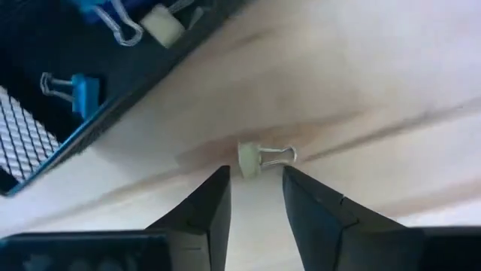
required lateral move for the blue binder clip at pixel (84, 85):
Left
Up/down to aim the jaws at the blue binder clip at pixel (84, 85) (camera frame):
Up
